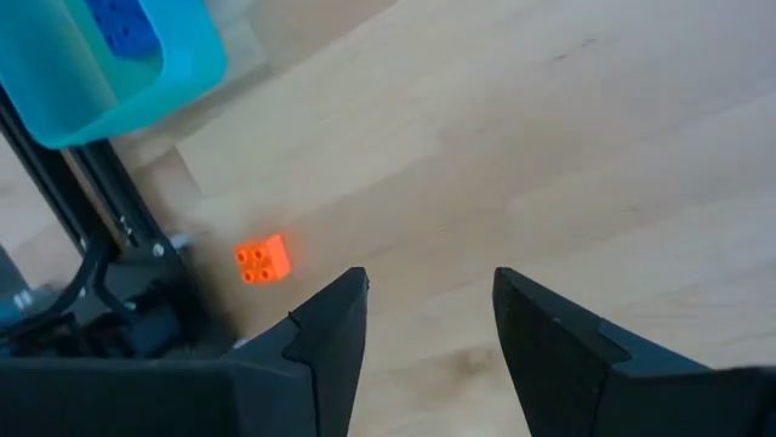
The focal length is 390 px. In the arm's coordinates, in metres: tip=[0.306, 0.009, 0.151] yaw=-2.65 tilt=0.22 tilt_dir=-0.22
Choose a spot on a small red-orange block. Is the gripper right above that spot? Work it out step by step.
Small red-orange block: at (262, 257)
Going straight down, the gripper lands at: (447, 201)
Offset right in the picture ≈ -0.141 m
Offset up in the picture ≈ -0.047 m
Picture right, in the arm's axes = (cos(yaw), sin(yaw)) = (cos(-2.65), sin(-2.65)) = (-0.882, -0.472)
Picture up, in the arm's axes = (-sin(yaw), cos(yaw)) = (0.472, -0.882)
Move = offset right · picture right + offset up · picture up = -0.141 · (-0.882, -0.472) + (-0.047) · (0.472, -0.882) = (0.102, 0.108) m
Goal = tip + move = (0.306, 0.009) + (0.102, 0.108) = (0.408, 0.117) m
Distance to move = √(0.102² + 0.108²) = 0.149 m
Lined up (within 0.02 m)? 0.149 ≥ 0.02, so no
